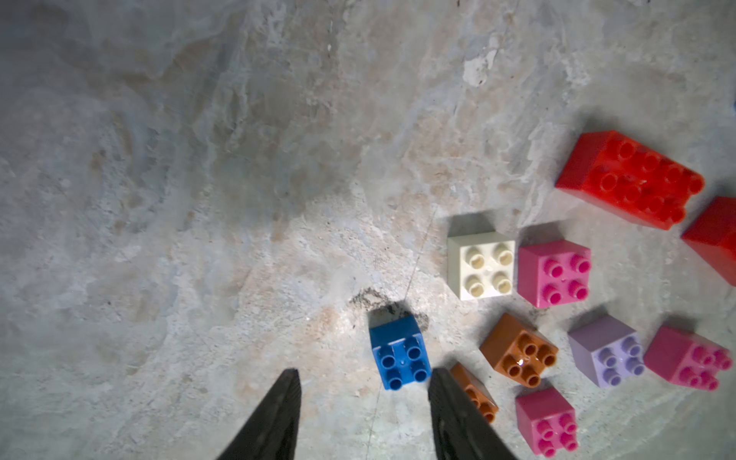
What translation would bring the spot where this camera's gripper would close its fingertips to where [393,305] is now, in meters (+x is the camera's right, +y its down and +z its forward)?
(0.020, -0.006, 0.078)

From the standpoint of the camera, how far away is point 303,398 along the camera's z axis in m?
0.19

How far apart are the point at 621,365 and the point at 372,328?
0.560 ft

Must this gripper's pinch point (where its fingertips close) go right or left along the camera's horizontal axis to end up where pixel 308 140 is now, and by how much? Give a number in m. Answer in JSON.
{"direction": "left", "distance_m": 0.031}

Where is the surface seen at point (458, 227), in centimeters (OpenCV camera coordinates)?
(6.0, -0.4, 16.1)

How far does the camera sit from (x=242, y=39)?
0.13m

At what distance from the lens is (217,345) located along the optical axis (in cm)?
17.3

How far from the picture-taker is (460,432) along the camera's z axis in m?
0.07

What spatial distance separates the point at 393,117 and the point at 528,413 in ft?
0.71

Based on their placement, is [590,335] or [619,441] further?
[619,441]

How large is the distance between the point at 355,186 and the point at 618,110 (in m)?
0.16

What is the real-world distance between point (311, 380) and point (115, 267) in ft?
0.47

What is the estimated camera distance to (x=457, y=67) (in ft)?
0.46

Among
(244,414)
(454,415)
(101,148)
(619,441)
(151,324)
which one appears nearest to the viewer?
(454,415)

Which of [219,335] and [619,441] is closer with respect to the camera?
[219,335]

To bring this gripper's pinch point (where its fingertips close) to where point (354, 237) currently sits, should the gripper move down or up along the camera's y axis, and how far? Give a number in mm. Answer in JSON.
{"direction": "up", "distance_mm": 48}

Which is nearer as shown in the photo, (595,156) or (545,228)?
(595,156)

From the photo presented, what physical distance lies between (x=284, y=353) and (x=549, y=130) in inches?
8.33

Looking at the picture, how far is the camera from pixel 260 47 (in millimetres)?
133

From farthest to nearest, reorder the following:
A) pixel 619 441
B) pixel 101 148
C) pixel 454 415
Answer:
pixel 619 441 → pixel 101 148 → pixel 454 415

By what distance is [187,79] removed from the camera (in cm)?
13.5

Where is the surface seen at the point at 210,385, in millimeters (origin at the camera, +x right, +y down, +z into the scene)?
(-107, 99, 181)

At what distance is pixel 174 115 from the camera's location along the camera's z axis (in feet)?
0.46

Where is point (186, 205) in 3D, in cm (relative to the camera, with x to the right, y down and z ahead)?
(-10.3, -1.6, 15.0)

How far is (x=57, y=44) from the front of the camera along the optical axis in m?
0.13

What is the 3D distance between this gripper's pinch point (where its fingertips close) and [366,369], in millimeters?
98

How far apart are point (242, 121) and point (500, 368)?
0.692 ft
